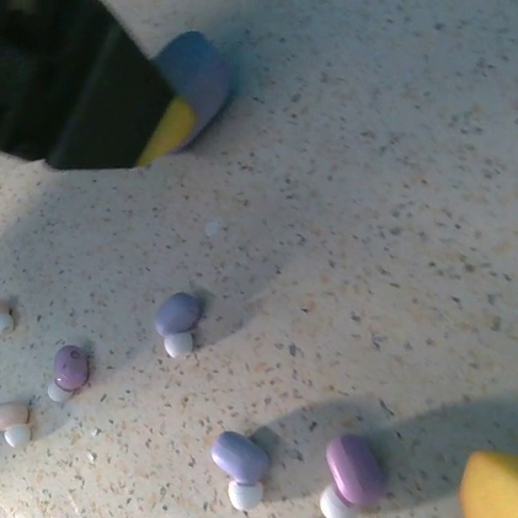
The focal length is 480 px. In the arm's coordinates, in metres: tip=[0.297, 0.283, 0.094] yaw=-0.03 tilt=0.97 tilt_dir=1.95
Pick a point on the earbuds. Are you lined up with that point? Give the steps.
Earbuds: pixel (240, 457)
Going straight down, the gripper lands at: (335, 486)
Gap right in the image ~ -0.033 m
Gap up in the image ~ 0.010 m
Image right, in the arm's axes = (cos(yaw), sin(yaw)) = (cos(-0.03), sin(-0.03)) = (1.000, -0.030)
Image up, in the arm's axes = (-sin(yaw), cos(yaw)) = (0.030, 1.000)
Move = gap right * image right + gap up * image up = -0.033 * (1.000, -0.030) + 0.010 * (0.030, 1.000) = (-0.033, 0.011) m
Goal = tip + move = (0.297, 0.283) + (-0.033, 0.011) = (0.264, 0.294) m
Distance to move = sqrt((-0.033)**2 + 0.011**2) = 0.035 m
Lined up (within 0.02 m)? 0.035 >= 0.02, so no
